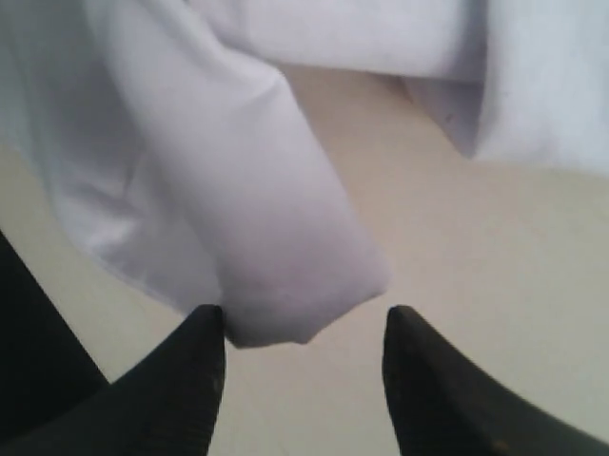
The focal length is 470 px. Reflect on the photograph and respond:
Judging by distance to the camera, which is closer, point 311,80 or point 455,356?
point 455,356

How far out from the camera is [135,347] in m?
0.190

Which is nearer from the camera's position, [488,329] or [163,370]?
[163,370]

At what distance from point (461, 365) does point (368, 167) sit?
86 mm

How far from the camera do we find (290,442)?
0.568ft

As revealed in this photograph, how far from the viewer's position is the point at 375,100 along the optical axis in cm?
15.7

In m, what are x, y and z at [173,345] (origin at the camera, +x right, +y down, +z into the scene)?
(-0.026, 0.027, 0.094)

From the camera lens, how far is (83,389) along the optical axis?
19.3 centimetres

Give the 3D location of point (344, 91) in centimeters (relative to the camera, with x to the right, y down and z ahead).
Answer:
(1.4, -4.0, 15.9)

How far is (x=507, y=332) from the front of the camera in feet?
0.491

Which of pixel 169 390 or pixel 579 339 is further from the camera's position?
pixel 579 339

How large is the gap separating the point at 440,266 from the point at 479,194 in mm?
27

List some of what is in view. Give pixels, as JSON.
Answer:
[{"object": "shirt", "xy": [237, 190]}]

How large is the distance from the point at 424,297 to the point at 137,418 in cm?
11.0

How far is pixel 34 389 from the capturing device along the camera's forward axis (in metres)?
0.197

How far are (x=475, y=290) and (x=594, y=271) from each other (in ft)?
0.112

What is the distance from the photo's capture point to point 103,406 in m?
0.073

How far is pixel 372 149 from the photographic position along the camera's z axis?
6.30 inches
